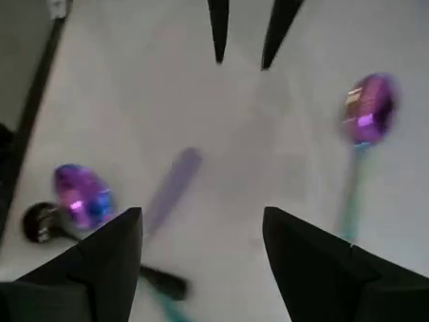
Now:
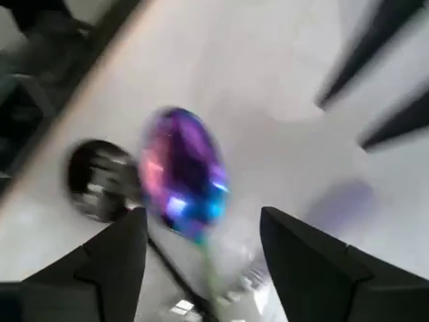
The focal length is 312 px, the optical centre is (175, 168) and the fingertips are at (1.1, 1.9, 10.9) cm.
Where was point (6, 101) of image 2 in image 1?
out of view
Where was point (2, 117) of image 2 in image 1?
out of view
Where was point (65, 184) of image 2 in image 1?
[25, 236]
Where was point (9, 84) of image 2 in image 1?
out of view
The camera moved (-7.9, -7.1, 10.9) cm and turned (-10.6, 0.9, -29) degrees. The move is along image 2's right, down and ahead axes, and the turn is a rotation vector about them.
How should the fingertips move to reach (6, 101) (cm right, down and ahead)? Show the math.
Same point in image 1: out of view, so can't triangulate
Estimated depth ≈ 13.0 cm
Right of the camera = (x − centre x) × depth ÷ focal length = (6 − 175) × 13.0 ÷ 312 = -7.0 cm
Down from the camera = (y − centre y) × depth ÷ focal length = (101 − 168) × 13.0 ÷ 312 = -2.8 cm
Offset = (right, down, depth) − fingertips = (-7.0, -2.8, 13.0) − (1.1, 1.9, 10.9) = (-8.1, -4.7, 2.1) cm
If I closed now, would that point be between the fingertips? no
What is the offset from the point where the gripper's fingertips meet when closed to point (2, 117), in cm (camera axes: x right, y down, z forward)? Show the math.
Same point in image 1: out of view, so can't triangulate
Estimated depth ≈ 13.3 cm
Right of the camera = (x − centre x) × depth ÷ focal length = (2 − 175) × 13.3 ÷ 312 = -7.4 cm
Down from the camera = (y − centre y) × depth ÷ focal length = (117 − 168) × 13.3 ÷ 312 = -2.2 cm
Offset = (right, down, depth) − fingertips = (-7.4, -2.2, 13.3) − (1.1, 1.9, 10.9) = (-8.5, -4.1, 2.4) cm
If I closed now, would that point be between the fingertips? no
